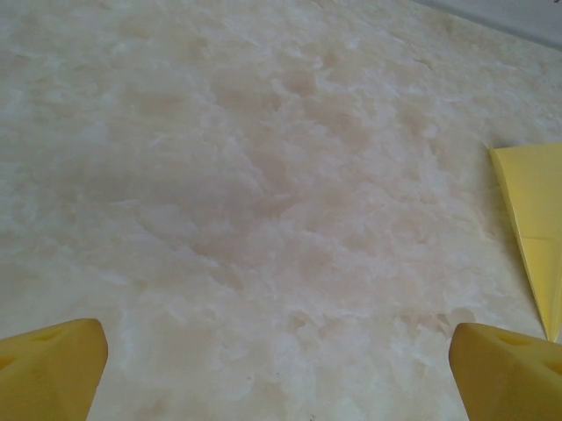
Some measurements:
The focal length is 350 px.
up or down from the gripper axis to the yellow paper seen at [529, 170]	Down.
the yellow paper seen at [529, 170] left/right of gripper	Right.
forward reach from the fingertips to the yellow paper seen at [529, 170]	26.2 cm.
